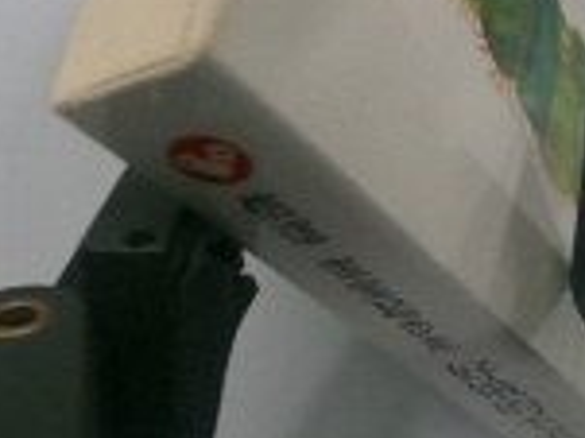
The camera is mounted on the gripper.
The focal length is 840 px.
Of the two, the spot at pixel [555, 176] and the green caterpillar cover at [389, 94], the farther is the spot at pixel [555, 176].
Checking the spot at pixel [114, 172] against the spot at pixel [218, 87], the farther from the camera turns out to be the spot at pixel [114, 172].
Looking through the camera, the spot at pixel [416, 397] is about 16 cm away.
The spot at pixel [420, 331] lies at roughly 9 cm from the camera.
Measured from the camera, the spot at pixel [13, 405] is 7 cm away.
